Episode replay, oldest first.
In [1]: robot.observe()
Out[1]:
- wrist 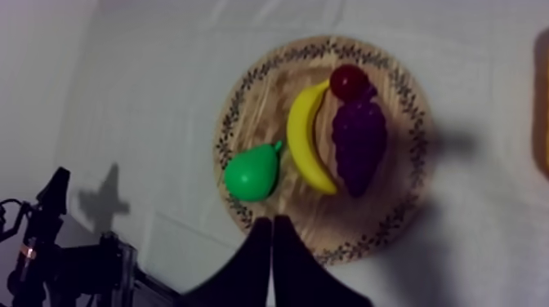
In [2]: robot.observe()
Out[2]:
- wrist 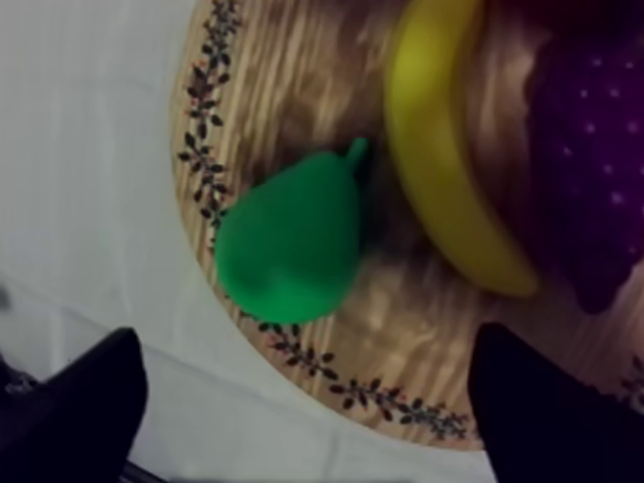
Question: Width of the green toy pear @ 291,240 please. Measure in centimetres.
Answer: 6.2

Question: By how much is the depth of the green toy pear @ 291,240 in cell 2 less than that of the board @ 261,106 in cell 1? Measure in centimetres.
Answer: 23.4

